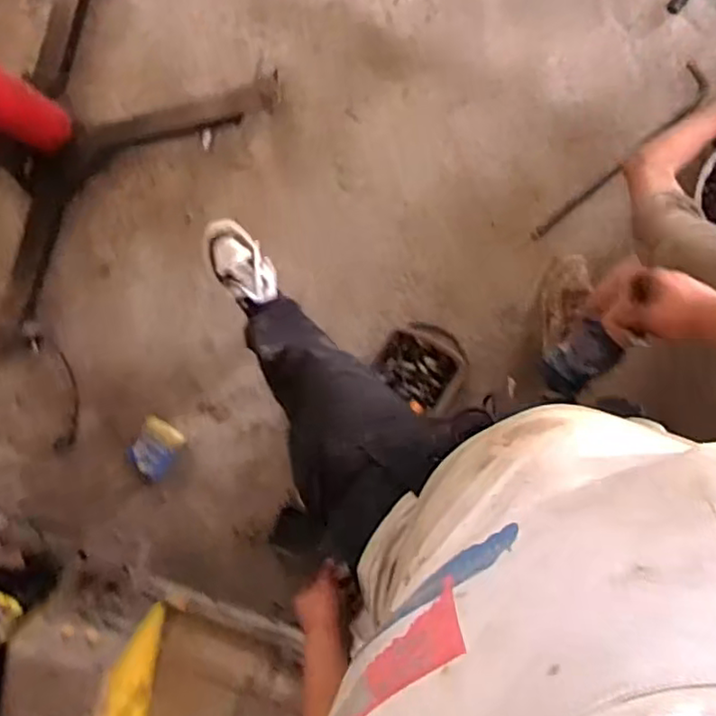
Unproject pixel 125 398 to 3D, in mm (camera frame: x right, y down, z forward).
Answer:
(-520, 90, 1458)

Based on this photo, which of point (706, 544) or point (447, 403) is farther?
point (447, 403)

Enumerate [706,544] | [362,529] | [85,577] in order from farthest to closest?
[85,577]
[362,529]
[706,544]

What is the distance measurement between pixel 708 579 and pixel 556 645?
6.1cm

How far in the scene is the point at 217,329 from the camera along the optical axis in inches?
58.20

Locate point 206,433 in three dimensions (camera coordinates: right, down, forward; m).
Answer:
(-0.337, 0.167, 1.443)

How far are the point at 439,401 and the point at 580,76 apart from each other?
771 mm

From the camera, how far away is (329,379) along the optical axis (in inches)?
36.04

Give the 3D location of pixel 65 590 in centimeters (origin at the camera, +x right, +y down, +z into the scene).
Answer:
(-56.2, 44.6, 125.1)

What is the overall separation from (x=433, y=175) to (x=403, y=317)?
313 mm

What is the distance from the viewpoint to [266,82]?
4.525 ft

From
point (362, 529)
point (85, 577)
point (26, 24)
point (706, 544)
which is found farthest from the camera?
point (26, 24)

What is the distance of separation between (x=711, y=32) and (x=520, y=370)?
848 millimetres

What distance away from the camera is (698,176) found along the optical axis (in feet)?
4.411

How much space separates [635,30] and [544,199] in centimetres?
44.2

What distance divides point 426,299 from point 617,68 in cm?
65.5

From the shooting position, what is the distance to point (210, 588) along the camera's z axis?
1.445m

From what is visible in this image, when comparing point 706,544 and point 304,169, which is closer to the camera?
point 706,544

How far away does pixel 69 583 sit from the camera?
1.259 metres

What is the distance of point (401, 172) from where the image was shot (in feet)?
4.597

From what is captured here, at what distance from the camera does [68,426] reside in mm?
1451

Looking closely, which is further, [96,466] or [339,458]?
[96,466]

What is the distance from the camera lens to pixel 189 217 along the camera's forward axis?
1446 mm
